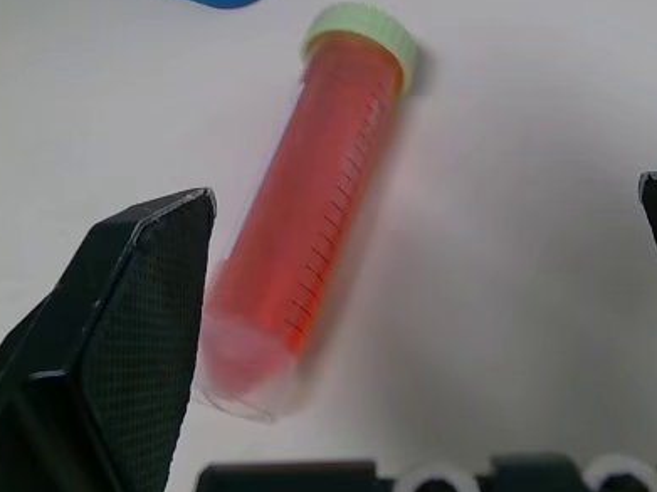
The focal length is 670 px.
Find a red tube. Give the pixel, then the depth in centimeters.
(321,220), 16.5 centimetres
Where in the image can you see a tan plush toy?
Not in frame
